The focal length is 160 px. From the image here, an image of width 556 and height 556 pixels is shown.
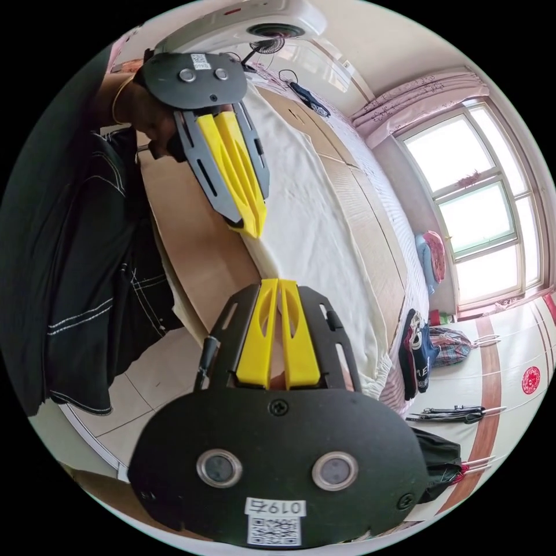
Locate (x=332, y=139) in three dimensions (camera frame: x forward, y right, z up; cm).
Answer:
(82.0, 35.9, 97.3)

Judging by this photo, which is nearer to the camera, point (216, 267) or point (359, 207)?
point (216, 267)

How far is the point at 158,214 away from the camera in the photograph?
0.697ft

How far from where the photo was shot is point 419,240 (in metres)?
2.02

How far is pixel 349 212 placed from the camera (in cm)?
61.4

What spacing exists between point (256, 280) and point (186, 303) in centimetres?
13.0

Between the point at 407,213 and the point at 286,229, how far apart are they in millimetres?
3255

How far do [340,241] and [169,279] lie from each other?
0.45 metres

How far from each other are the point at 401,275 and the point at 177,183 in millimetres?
1257

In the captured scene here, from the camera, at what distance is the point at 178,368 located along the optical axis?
0.87 metres

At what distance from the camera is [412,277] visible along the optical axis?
4.387 ft

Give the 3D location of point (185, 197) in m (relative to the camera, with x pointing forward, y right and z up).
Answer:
(0.242, -0.168, 0.153)

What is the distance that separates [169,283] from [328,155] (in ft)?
2.94

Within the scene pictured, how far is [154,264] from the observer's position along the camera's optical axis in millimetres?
219

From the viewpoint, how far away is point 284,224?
351mm

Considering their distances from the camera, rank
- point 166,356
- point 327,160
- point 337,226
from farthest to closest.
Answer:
1. point 166,356
2. point 327,160
3. point 337,226

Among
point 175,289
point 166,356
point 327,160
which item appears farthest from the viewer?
point 166,356

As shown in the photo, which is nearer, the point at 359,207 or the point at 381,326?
the point at 381,326

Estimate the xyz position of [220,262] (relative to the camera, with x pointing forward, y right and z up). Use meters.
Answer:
(0.266, -0.100, 0.036)

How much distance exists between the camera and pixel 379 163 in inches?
85.45

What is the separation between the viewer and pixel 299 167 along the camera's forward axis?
435mm

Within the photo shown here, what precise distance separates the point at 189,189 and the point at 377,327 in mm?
641
